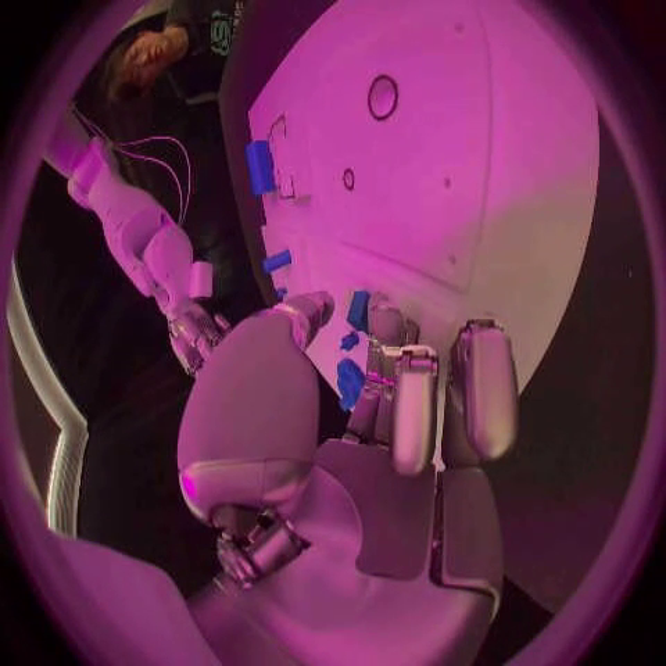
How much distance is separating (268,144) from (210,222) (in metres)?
0.47

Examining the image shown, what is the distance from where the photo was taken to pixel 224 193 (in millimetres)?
461

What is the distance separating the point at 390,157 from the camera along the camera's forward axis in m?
0.09

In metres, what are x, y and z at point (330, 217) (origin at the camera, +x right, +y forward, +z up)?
(-0.005, 0.154, 0.084)

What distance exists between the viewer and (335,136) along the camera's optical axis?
0.359 ft

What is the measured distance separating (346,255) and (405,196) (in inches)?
2.94

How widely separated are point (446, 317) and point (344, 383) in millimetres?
155

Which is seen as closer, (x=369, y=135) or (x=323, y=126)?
(x=369, y=135)

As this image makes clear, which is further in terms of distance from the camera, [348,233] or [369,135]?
[348,233]

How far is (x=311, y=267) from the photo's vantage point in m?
0.21

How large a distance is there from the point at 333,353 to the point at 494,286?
0.704 ft

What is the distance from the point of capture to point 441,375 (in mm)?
117

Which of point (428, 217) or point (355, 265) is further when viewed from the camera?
point (355, 265)

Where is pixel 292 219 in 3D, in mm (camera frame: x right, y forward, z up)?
(-56, 216, 117)

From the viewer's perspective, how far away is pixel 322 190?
150 millimetres

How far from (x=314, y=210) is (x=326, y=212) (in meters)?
0.02

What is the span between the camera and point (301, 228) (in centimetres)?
20.4

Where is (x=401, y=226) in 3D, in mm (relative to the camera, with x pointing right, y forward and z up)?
(39, 101, 52)

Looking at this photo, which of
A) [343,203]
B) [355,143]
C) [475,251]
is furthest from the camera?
[343,203]

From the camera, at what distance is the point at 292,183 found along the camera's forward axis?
15.3cm

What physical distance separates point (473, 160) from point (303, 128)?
0.15 metres

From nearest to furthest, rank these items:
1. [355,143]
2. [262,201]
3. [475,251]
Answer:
[475,251]
[355,143]
[262,201]

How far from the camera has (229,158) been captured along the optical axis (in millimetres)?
400
